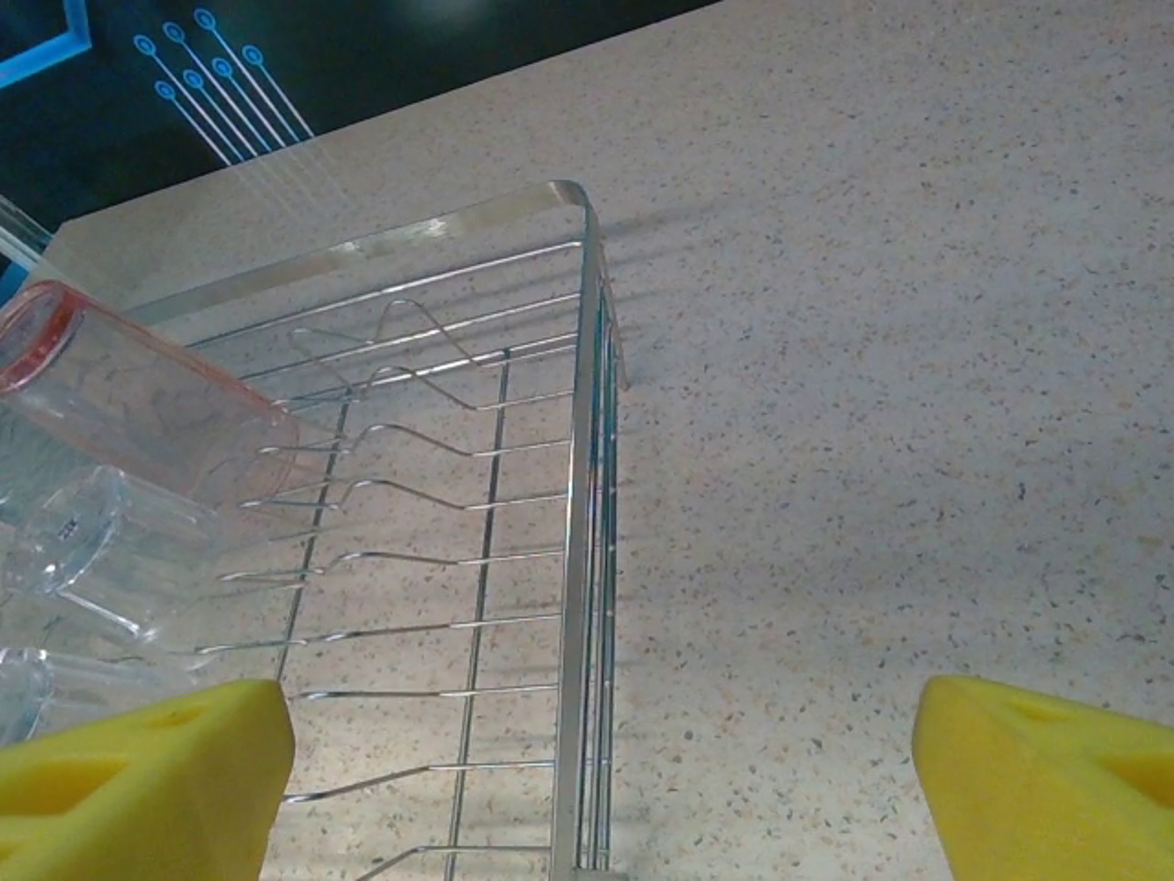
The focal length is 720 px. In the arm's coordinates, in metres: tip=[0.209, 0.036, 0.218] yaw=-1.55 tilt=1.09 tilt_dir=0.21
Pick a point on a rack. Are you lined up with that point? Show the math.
Rack: pixel (584, 404)
Where the gripper would land if lowered vertically: (803, 851)
Error right in the image ~ -0.040 m
Error up in the image ~ 0.132 m
Image right, in the arm's axes = (cos(yaw), sin(yaw)) = (cos(-1.55), sin(-1.55)) = (0.021, -1.000)
Image up, in the arm's axes = (-sin(yaw), cos(yaw)) = (1.000, 0.021)
Move = error right * image right + error up * image up = -0.040 * (0.021, -1.000) + 0.132 * (1.000, 0.021) = (0.131, 0.043) m
Goal = tip + move = (0.209, 0.036) + (0.131, 0.043) = (0.340, 0.079) m
Distance to move = sqrt(0.131**2 + 0.043**2) = 0.138 m
Lined up (within 0.02 m)? 0.138 >= 0.02, so no
